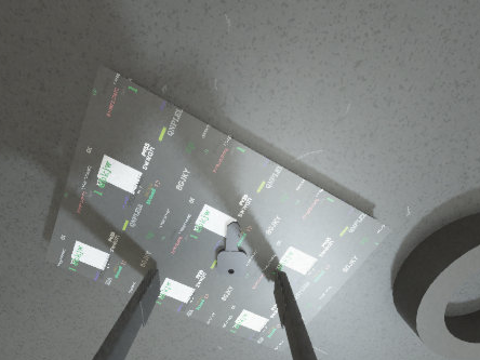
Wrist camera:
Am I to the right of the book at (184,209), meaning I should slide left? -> yes
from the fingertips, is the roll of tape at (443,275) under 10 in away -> yes
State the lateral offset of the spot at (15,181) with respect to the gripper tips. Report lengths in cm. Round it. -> left 12 cm
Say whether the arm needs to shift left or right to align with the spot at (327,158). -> right
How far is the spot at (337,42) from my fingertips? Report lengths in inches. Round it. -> approx. 6 in
